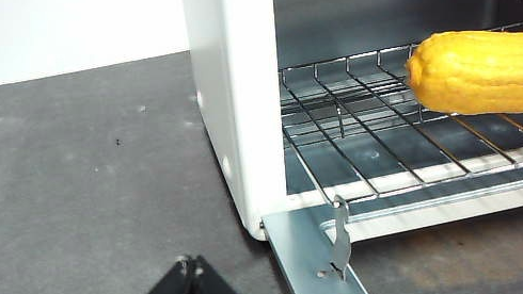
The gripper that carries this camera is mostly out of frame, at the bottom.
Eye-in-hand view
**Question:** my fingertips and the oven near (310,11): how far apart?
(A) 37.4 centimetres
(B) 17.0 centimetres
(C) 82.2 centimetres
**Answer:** (A)

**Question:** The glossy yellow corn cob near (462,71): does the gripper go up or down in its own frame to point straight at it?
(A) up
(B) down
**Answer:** (A)

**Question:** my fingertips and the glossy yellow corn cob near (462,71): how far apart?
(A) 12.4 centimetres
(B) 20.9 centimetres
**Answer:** (B)

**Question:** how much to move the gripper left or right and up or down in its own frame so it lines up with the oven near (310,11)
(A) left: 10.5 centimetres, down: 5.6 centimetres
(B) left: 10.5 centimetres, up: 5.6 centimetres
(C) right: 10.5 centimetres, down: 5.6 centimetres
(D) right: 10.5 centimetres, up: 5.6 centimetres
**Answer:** (D)

